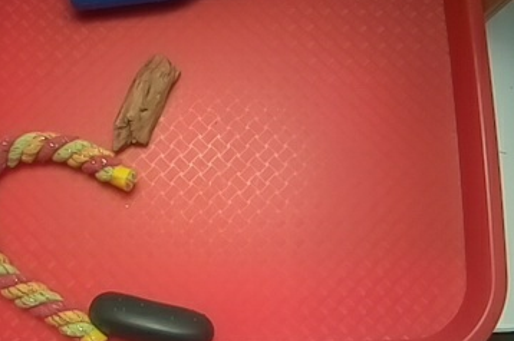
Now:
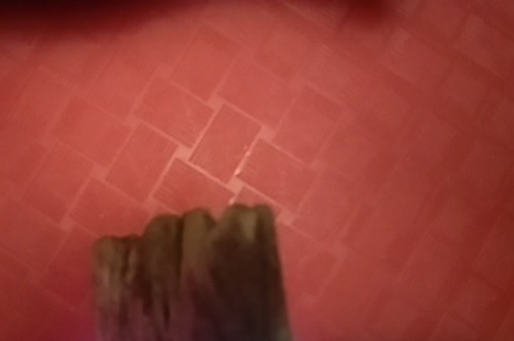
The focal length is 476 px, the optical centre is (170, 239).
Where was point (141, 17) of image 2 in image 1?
[167, 12]
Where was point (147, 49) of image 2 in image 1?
[166, 19]
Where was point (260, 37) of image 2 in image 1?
[191, 21]
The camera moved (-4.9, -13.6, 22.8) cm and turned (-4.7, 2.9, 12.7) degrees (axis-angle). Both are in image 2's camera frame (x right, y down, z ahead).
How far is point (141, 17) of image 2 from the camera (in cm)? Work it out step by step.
In image 1: (167, 12)
Lens distortion: small
With the camera's turn undone = (167, 12) rotated by (4.7, -2.9, -12.7) degrees = (86, -29)
Disparity in x = 86 - 141 = -55 px
Pixels from centre = 86 - 170 = -84 px
Depth = (focal length · move right - pixels from centre · move ahead) / disparity = (476 · (-4.9) - (-84) · 22.8) / (-55) = (-2332.4 - (-1915.2)) / (-55) = -417.2 / (-55) = 7.6 cm
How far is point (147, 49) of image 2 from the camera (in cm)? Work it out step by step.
In image 1: (166, 19)
Lens distortion: small
With the camera's turn undone = (166, 19) rotated by (4.7, -2.9, -12.7) degrees = (86, -22)
Disparity in y = -22 - 49 = -71 px
Pixels from centre = -22 - 239 = -261 px
Depth = (focal length · move down - pixels from centre · move ahead) / disparity = (476 · (-13.6) - (-261) · 22.8) / (-71) = (-6473.6 - (-5950.8)) / (-71) = -522.8 / (-71) = 7.4 cm
